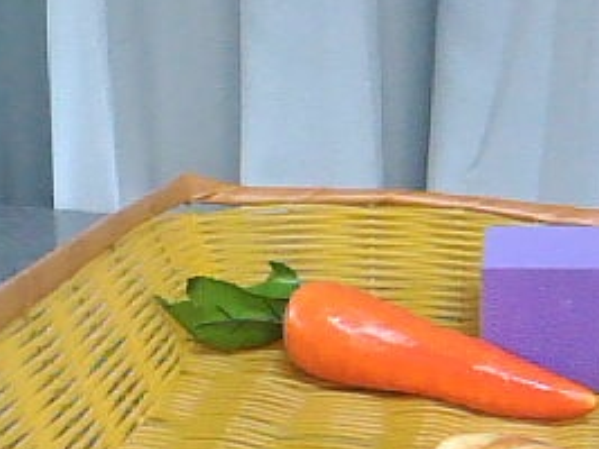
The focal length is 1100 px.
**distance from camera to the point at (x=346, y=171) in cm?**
76.0

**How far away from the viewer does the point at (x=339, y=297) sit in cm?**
48.8

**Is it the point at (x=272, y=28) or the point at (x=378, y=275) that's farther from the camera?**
point at (x=272, y=28)

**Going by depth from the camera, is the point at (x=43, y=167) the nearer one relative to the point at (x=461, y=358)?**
No.

